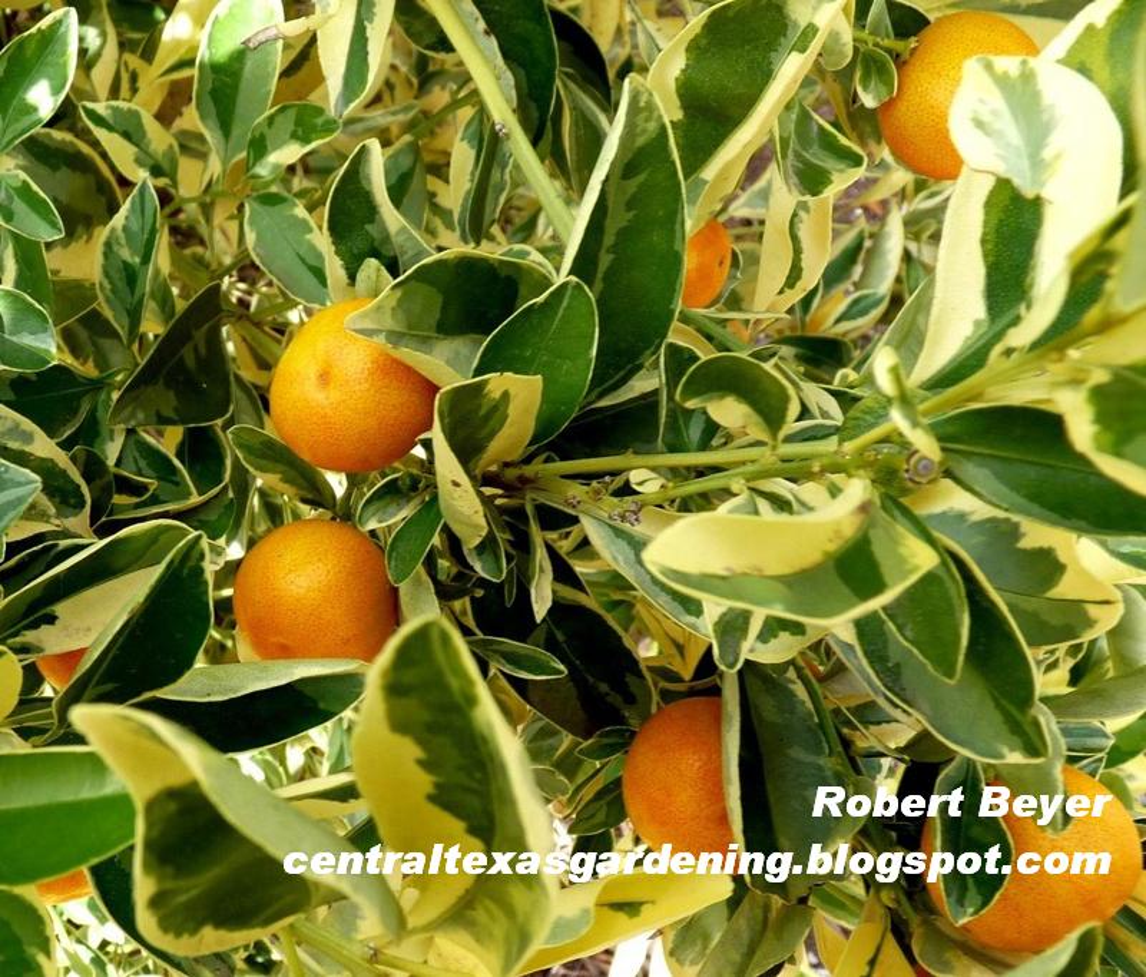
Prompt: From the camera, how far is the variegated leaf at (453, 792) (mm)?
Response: 269 millimeters

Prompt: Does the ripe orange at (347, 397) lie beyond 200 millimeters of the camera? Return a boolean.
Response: true

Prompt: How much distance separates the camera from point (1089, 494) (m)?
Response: 0.281 meters

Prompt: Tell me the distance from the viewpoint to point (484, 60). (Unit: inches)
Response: 14.9 inches

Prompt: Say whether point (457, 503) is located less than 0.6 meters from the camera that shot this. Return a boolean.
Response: true

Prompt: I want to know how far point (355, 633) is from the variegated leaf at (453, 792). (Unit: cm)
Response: 10.0 centimeters

